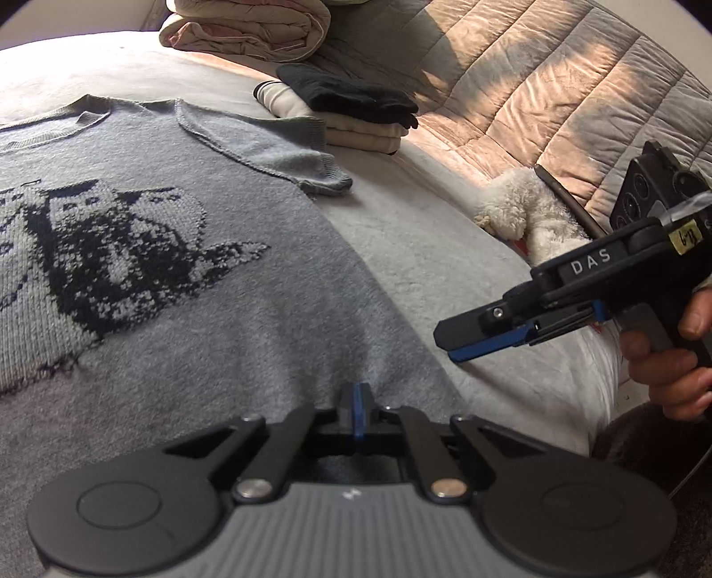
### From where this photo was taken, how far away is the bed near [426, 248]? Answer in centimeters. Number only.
30.3

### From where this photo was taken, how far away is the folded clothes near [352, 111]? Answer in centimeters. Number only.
36.9

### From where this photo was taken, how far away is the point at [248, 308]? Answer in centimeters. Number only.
16.4

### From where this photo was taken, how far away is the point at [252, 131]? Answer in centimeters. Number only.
32.0

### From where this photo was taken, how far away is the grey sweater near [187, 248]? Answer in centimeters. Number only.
17.0

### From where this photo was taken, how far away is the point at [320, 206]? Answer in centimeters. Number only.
27.9

